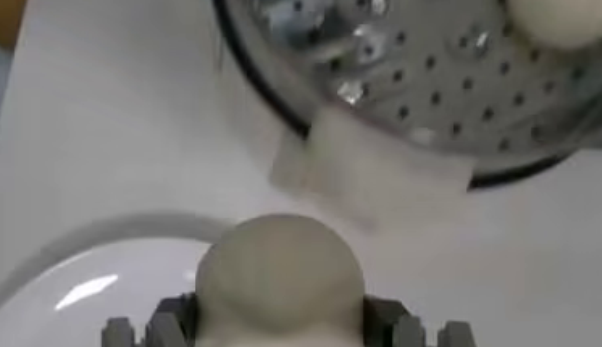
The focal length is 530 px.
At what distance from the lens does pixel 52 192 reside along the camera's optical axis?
431mm

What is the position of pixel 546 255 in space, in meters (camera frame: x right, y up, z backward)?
(0.218, -0.074, -0.493)

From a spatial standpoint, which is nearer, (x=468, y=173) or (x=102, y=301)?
(x=468, y=173)

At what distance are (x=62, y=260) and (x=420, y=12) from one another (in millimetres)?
320

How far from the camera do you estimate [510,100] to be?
1.180 ft

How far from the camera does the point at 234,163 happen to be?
467 millimetres

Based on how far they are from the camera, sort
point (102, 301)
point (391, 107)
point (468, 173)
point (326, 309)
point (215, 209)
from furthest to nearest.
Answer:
point (215, 209)
point (102, 301)
point (391, 107)
point (468, 173)
point (326, 309)

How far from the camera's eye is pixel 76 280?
396 mm

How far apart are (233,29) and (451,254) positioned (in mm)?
283

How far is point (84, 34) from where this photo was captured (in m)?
0.475

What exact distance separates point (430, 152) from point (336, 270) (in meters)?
0.089

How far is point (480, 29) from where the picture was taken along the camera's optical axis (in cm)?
36.9

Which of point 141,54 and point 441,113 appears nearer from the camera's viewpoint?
point 441,113

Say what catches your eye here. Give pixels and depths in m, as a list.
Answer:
- plate [47, 326]: 0.389 m
- held baozi [276, 283]: 0.210 m
- steamer [425, 75]: 0.355 m

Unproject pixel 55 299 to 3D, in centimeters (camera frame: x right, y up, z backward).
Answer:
(-19.0, -9.7, -39.1)

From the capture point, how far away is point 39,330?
0.386 meters

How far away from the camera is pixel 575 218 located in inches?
20.01

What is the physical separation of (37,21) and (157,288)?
272 mm
